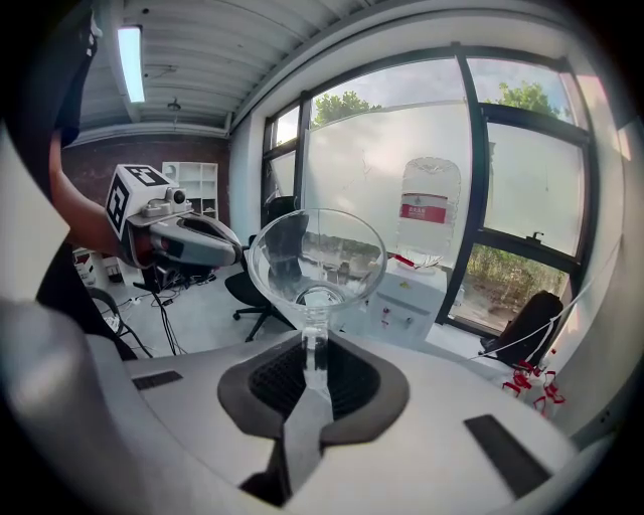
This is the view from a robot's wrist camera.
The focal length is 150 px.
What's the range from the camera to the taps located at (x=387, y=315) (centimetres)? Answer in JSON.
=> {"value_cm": 64.9}
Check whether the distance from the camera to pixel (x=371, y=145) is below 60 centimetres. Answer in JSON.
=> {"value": false}
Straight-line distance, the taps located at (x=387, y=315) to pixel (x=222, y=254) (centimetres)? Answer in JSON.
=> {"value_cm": 71.2}
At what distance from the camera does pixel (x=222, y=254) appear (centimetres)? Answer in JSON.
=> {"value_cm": 14.4}
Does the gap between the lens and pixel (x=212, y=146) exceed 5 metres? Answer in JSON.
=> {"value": false}
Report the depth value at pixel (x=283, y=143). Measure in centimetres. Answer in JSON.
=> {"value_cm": 188.2}
